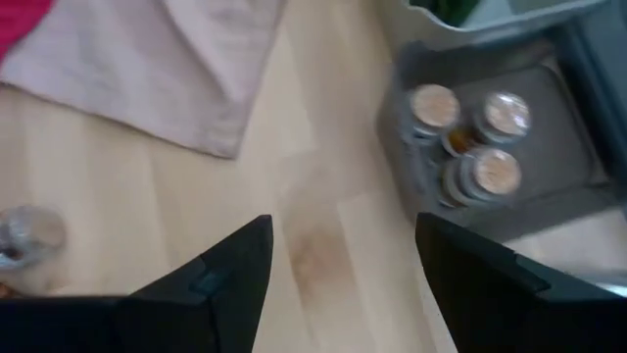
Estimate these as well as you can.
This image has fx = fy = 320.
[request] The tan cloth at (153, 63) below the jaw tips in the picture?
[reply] no
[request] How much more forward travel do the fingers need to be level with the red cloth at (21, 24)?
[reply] around 20.7cm
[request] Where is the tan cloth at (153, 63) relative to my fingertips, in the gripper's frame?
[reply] left 15.2cm, then up 5.1cm, then forward 19.9cm
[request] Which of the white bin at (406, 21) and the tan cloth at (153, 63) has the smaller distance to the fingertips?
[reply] the white bin
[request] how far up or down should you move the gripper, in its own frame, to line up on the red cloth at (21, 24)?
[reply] up 8.2cm
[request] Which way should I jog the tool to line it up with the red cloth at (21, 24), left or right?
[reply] left
